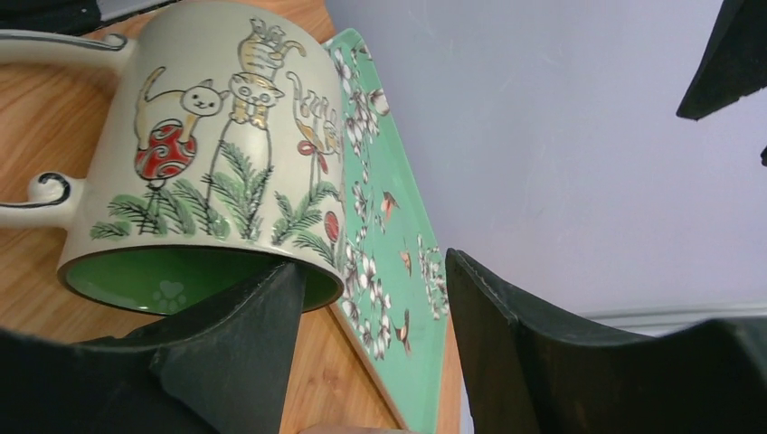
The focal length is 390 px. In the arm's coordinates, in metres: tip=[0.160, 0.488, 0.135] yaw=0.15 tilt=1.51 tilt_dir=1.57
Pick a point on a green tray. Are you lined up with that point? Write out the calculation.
Green tray: at (390, 309)
Where the gripper would land, going straight down: (195, 287)
Gap right in the picture: about 0.297 m
Gap up in the picture: about 0.074 m, after correcting for the viewing angle (in raw pixels, the point is below the landing spot)
Picture right, in the arm's axes = (cos(yaw), sin(yaw)) = (cos(0.15), sin(0.15)) = (0.989, 0.149)
Picture up, in the arm's axes = (-sin(yaw), cos(yaw)) = (-0.149, 0.989)
Move = gap right * picture right + gap up * picture up = 0.297 * (0.989, 0.149) + 0.074 * (-0.149, 0.989) = (0.283, 0.117) m
New position = tip + move = (0.160, 0.488) + (0.283, 0.117) = (0.443, 0.605) m
Length of the move = sqrt(0.283^2 + 0.117^2) = 0.306 m
Lined up (within 0.02 m)? 0.306 >= 0.02, so no
